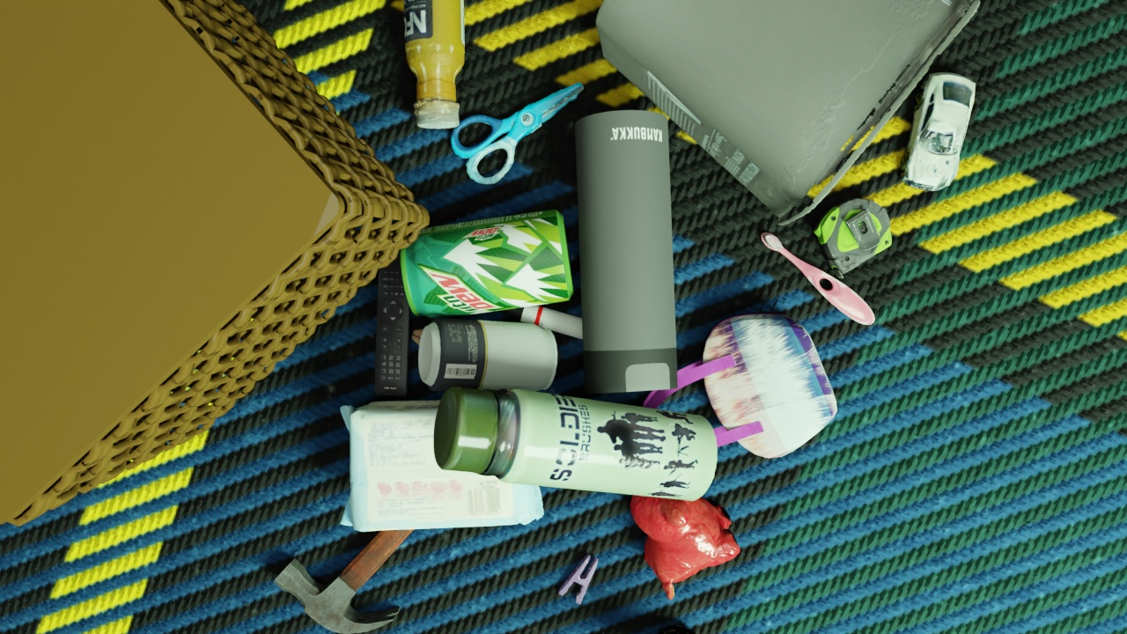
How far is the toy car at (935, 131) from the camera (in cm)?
73.3
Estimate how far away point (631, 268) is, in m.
0.67
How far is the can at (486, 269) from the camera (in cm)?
72.7
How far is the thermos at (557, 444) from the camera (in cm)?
66.9
